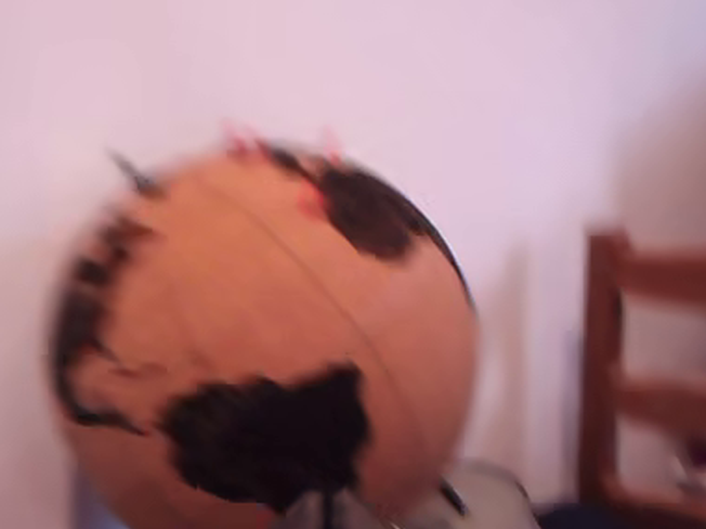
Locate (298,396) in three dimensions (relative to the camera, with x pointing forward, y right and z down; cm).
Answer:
(37.4, -2.5, 5.9)

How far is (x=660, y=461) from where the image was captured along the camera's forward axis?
1.176 m

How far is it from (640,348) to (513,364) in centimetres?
24.5

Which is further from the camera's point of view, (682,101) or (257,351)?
(682,101)

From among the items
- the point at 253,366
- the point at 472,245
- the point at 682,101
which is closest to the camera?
the point at 253,366

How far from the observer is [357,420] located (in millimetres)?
384

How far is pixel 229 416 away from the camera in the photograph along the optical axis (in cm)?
36.9

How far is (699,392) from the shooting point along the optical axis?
2.590 ft

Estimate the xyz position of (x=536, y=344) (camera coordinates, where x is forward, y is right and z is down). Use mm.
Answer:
(912, 195, 86)

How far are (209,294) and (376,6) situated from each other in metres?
0.370

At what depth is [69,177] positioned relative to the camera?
0.533 metres

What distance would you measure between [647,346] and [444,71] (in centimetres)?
52.0

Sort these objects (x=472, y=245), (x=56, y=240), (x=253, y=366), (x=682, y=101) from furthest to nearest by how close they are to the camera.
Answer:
1. (x=682, y=101)
2. (x=472, y=245)
3. (x=56, y=240)
4. (x=253, y=366)

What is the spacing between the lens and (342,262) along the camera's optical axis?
39.2 cm

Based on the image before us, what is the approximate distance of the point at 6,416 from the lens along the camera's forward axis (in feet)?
1.765

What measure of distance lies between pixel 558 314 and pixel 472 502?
0.379 m

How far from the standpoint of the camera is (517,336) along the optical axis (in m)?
0.889

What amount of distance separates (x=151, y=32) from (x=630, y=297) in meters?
0.512

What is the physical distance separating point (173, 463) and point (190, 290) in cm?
8.0

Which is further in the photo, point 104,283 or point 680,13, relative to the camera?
point 680,13

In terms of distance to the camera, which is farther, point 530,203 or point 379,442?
point 530,203

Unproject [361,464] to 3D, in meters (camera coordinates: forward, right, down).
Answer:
(0.389, 0.004, 0.094)

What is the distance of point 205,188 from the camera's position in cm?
40.6
